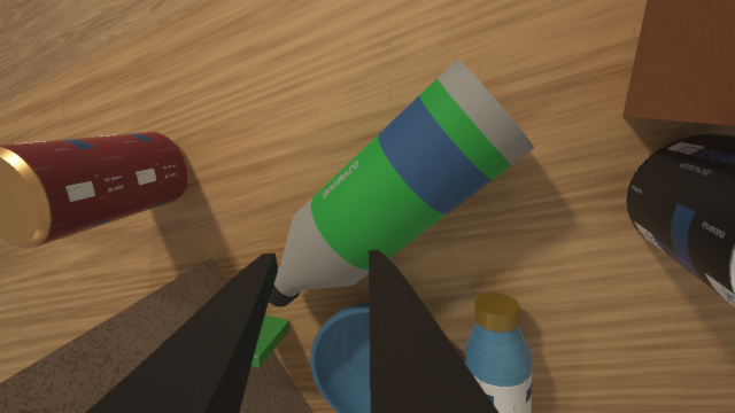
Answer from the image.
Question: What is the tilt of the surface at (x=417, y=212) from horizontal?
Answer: 32°

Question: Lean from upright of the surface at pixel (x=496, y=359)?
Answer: 67°

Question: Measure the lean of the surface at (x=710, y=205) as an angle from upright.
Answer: 0°

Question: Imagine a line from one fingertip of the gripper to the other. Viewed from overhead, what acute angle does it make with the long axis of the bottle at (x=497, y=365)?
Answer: 86°

